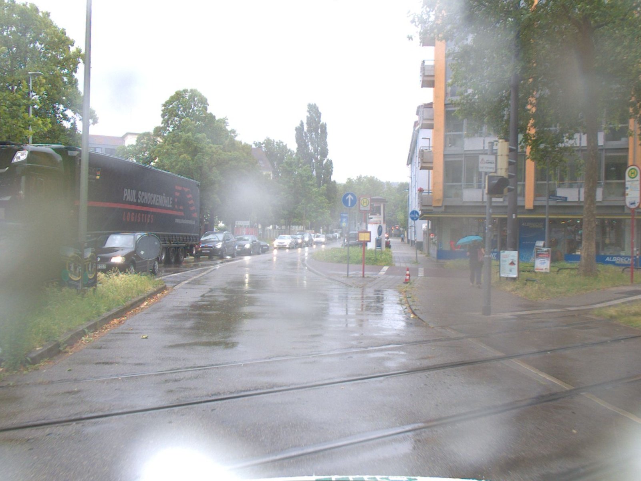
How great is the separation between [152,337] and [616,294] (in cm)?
1348

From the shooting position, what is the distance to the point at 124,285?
44.0 feet

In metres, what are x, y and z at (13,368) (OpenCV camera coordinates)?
(-3.40, 1.35, 7.24)

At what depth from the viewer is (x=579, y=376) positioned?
760cm

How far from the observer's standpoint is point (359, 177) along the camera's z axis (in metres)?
25.0

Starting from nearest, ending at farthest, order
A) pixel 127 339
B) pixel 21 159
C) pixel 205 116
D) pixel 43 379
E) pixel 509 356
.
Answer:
1. pixel 43 379
2. pixel 509 356
3. pixel 127 339
4. pixel 21 159
5. pixel 205 116

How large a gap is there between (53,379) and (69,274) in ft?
18.3

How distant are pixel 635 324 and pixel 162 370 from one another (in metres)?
9.15

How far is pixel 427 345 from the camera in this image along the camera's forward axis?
960cm

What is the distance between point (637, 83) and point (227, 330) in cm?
1795

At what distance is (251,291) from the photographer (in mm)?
65866

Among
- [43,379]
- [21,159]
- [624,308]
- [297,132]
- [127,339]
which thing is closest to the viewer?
[43,379]

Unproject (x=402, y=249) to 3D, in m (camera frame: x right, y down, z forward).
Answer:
(3.14, 0.31, 24.79)

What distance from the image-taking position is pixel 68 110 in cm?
3760

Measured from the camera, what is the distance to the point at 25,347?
7441 millimetres

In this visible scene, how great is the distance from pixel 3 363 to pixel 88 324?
251 centimetres

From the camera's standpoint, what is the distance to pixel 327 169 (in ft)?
81.7

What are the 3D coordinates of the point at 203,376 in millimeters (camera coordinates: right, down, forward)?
(-1291, 1429, 7180)

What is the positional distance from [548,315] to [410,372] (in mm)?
6931

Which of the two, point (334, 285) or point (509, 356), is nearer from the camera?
point (509, 356)

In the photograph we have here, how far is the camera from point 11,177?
1868 centimetres

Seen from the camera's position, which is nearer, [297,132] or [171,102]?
[297,132]

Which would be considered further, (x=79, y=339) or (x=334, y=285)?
(x=334, y=285)
